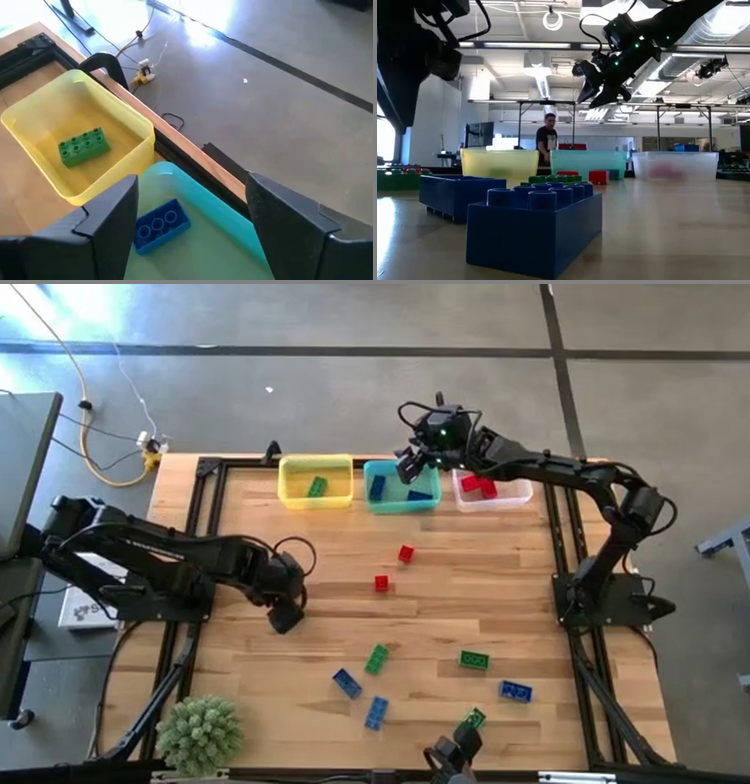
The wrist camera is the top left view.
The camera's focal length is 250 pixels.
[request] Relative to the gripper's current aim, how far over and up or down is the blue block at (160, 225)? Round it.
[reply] 1 in to the left, 5 in down
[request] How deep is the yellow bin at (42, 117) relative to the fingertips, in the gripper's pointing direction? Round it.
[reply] 11 in
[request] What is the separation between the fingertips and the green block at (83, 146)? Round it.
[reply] 11 in
